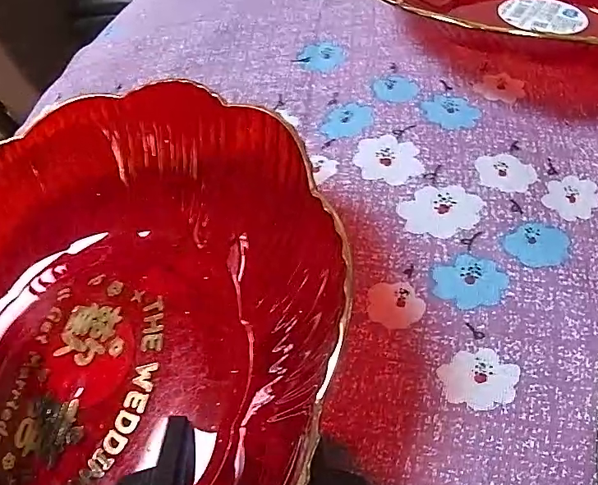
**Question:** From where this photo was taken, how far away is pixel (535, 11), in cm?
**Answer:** 20.8 cm.

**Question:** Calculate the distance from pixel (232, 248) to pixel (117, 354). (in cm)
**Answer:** It comes to 5.4 cm.

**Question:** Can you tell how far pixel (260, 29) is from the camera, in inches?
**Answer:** 10.0 in from the camera.

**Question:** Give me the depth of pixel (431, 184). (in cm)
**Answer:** 16.7 cm, roughly.

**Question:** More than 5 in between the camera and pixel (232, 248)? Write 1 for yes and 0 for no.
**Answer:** 1

